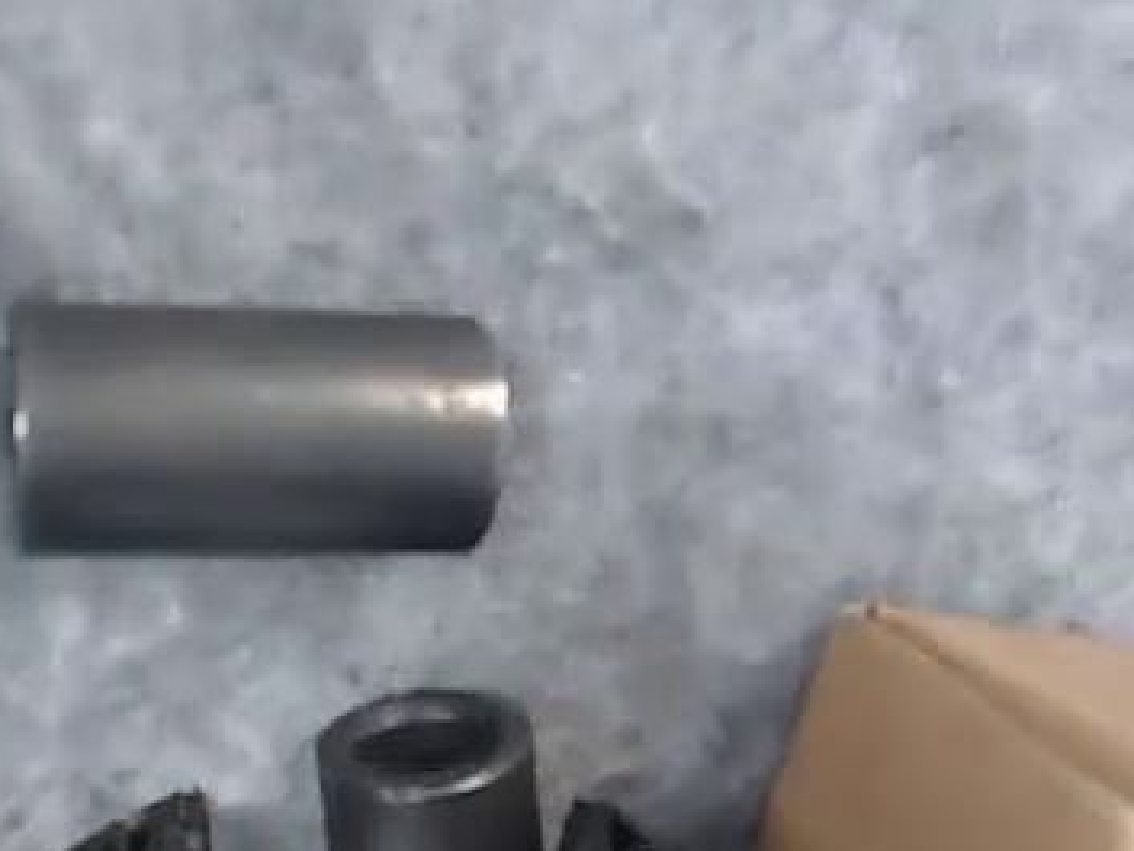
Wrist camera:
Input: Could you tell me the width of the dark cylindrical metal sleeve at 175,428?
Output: 2 cm.
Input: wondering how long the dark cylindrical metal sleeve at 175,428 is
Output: 4 cm.
